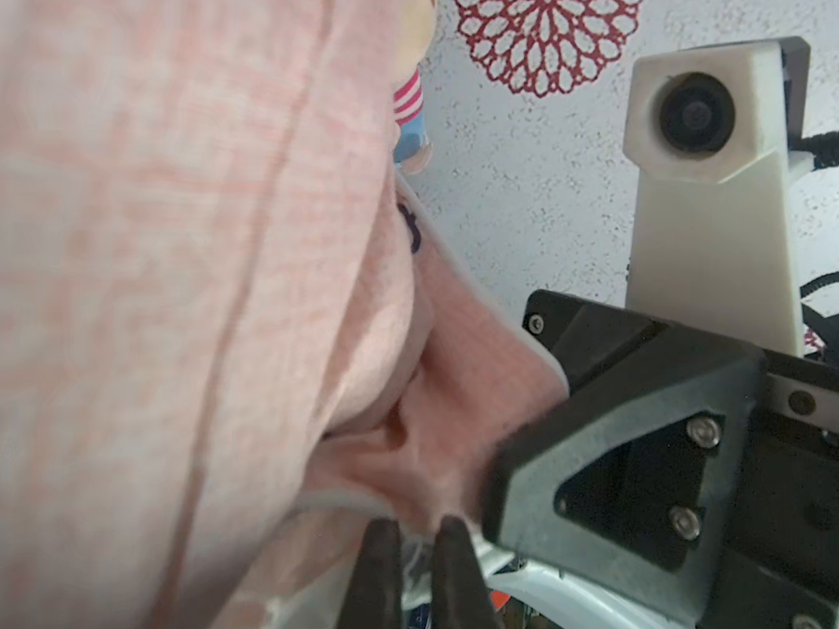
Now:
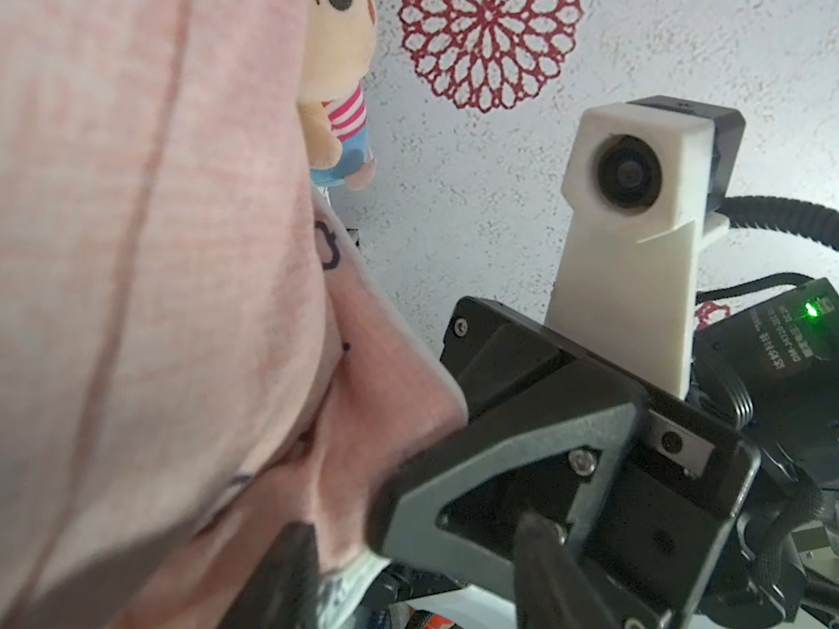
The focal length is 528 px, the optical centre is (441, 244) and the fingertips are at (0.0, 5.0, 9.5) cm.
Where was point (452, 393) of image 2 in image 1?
[548, 363]
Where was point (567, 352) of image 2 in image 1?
[660, 322]
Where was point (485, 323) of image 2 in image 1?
[563, 310]
